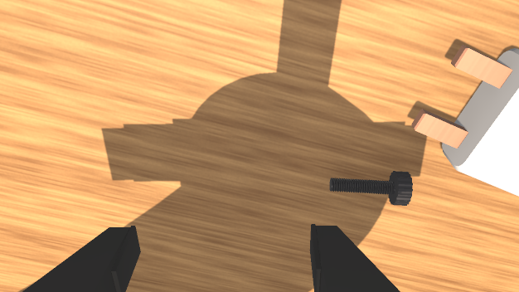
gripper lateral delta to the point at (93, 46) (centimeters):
4.4 left
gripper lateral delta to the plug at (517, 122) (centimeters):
8.2 right
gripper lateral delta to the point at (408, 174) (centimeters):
5.7 right
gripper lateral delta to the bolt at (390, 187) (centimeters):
5.2 right
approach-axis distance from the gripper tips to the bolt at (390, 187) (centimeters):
5.1
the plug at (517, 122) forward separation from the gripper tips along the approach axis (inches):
1.5
